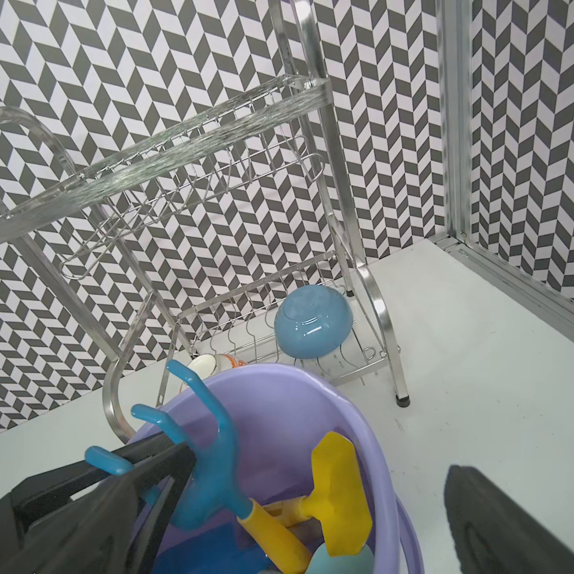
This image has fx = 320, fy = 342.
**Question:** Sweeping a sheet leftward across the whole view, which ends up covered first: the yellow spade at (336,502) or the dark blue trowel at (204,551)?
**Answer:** the yellow spade

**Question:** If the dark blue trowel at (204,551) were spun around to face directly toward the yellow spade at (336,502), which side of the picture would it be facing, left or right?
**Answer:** right

